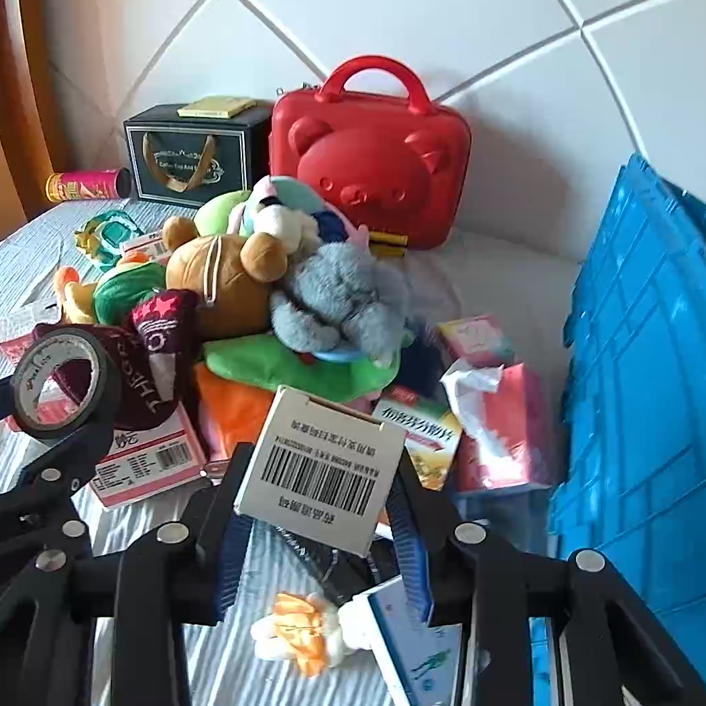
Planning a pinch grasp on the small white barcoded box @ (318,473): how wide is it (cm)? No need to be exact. Close to 3 cm.
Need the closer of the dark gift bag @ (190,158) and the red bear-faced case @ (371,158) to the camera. It's the red bear-faced case.
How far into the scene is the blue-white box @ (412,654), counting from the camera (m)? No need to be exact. 0.25 m.
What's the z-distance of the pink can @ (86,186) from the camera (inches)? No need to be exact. Looks like 29 in.
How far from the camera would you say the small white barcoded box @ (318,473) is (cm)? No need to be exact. Maybe 8 cm.
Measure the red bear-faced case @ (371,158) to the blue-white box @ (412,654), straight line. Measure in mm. Somewhere around 572 mm.
